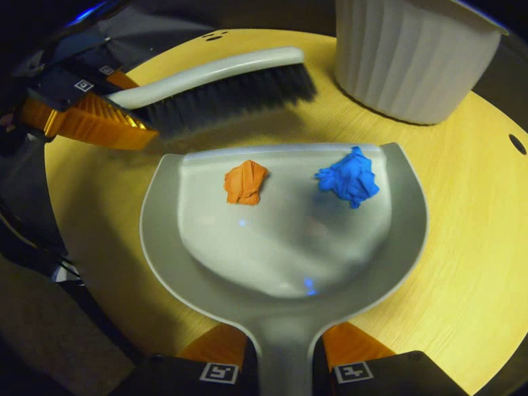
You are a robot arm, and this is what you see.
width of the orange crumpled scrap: 31 millimetres.
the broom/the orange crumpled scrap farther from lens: The orange crumpled scrap.
